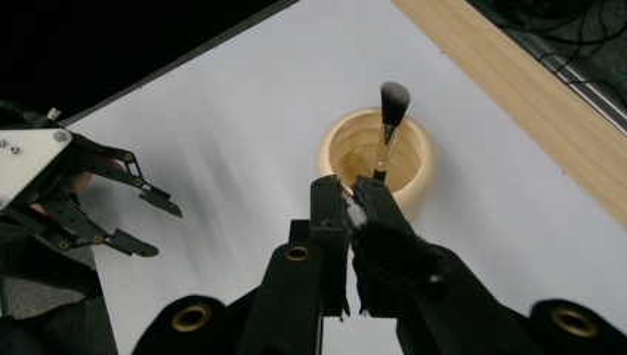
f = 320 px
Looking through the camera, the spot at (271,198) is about 38 cm away.
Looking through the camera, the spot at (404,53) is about 42 cm away.
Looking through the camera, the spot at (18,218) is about 24 cm away.
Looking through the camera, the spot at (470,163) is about 35 cm away.
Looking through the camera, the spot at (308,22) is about 47 cm away.
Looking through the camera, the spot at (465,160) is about 36 cm away.
